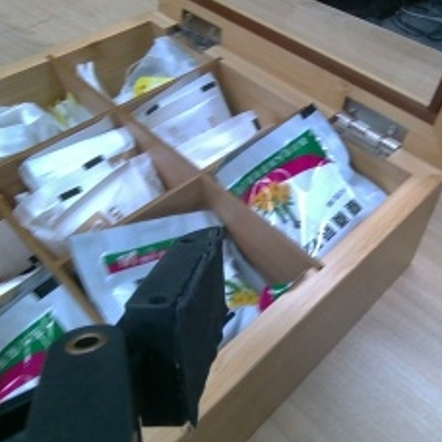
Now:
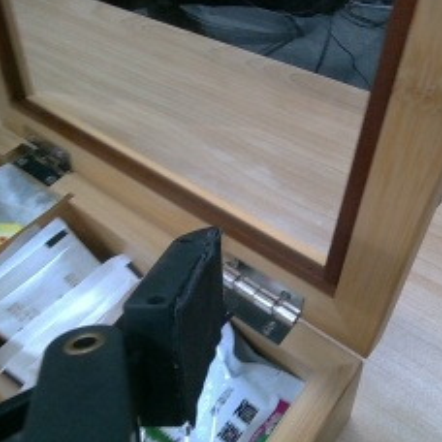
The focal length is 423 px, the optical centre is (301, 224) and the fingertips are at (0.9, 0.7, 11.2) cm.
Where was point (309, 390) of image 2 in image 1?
[404, 188]
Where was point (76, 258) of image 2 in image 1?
[218, 106]
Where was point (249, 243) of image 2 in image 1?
[370, 89]
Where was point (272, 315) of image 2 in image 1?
[378, 144]
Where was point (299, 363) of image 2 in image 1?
[398, 171]
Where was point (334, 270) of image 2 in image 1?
[436, 106]
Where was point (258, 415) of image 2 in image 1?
[361, 212]
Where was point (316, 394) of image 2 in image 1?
[410, 189]
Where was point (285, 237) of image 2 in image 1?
[400, 87]
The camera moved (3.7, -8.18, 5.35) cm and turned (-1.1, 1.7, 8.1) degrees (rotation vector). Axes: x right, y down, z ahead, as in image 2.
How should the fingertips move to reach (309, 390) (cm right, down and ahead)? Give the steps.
Match in image 1: (404, 188)
Lens distortion: small
Without the rotation = (404, 188) rotated by (1.1, -1.7, -8.1) degrees = (384, 167)
Parallax in y = 167 - 390 = -223 px
Pixels from centre = 167 - 224 = -57 px
Depth = (focal length · move down - pixels from centre · move ahead) / parallax = (423 · (-8.18) - (-57) · 5.35) / (-223) = (-3460.14 - (-304.95)) / (-223) = -3155.19 / (-223) = 14.1 cm
Right of the camera = (x - centre x) · depth / focal length = (309 - 301) · 14.1 / 423 = 0.3 cm
Down from the camera = (y - centre y) · depth / focal length = (390 - 224) · 14.1 / 423 = 5.5 cm
From the fingertips = (right, down, depth) - fingertips = (0.3, 5.5, 14.1) - (0.9, 0.7, 11.2) = (-0.6, 4.8, 2.9) cm
Between the fingers? no
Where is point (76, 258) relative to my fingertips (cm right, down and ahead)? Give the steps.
Match in image 1: (218, 106)
Lens distortion: small
Without the rotation = (218, 106) rotated by (1.1, -1.7, -8.1) degrees = (188, 110)
Parallax in y = 110 - 258 = -148 px
Pixels from centre = 110 - 224 = -114 px
Depth = (focal length · move down - pixels from centre · move ahead) / parallax = (423 · (-8.18) - (-114) · 5.35) / (-148) = (-3460.14 - (-609.9)) / (-148) = -2850.24 / (-148) = 19.3 cm
Right of the camera = (x - centre x) · depth / focal length = (76 - 301) · 19.3 / 423 = -10.3 cm
Down from the camera = (y - centre y) · depth / focal length = (258 - 224) · 19.3 / 423 = 1.6 cm
From the fingertips = (right, down, depth) - fingertips = (-10.3, 1.6, 19.3) - (0.9, 0.7, 11.2) = (-11.2, 0.9, 8.1) cm
Between the fingers? no
